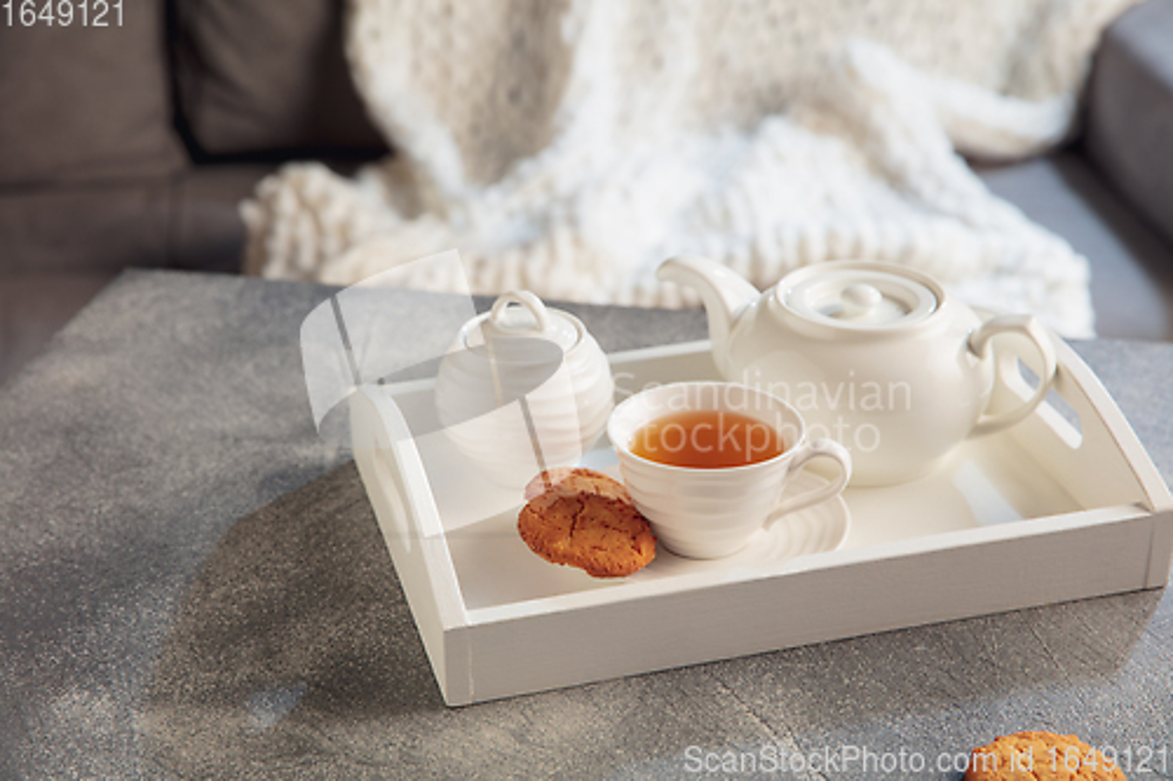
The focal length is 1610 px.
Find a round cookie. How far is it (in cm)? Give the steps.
Location: (587, 526)
Endpoints: (529, 503), (653, 552)
Span in pixels = sqrt((653 - 529)^2 + (552 - 503)^2) = 133 px
Physical span: about 6.8 cm
Depth = focal length * physical span / span in pixels = 1610 * 6.8 / 133 = 82.3 cm
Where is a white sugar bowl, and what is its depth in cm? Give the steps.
Location: (524, 390)
Endpoints: (503, 486), (540, 301)
Span in pixels = sqrt((540 - 503)^2 + (486 - 301)^2) = 189 px
Physical span: about 10.1 cm
Depth = focal length * physical span / span in pixels = 1610 * 10.1 / 189 = 86.0 cm
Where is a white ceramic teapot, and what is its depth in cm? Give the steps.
Location: (866, 360)
Endpoints: (660, 275), (1031, 411)
Span in pixels = sqrt((1031 - 660)^2 + (411 - 275)^2) = 395 px
Physical span: about 21.0 cm
Depth = focal length * physical span / span in pixels = 1610 * 21.0 / 395 = 85.6 cm
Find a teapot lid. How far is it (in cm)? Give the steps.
Location: (859, 296)
Endpoints: (777, 291), (939, 299)
Span in pixels = sqrt((939 - 777)^2 + (299 - 291)^2) = 162 px
Physical span: about 8.8 cm
Depth = focal length * physical span / span in pixels = 1610 * 8.8 / 162 = 87.5 cm
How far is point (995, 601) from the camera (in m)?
0.82
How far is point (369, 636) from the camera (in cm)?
81.3
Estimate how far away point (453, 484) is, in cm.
84.6
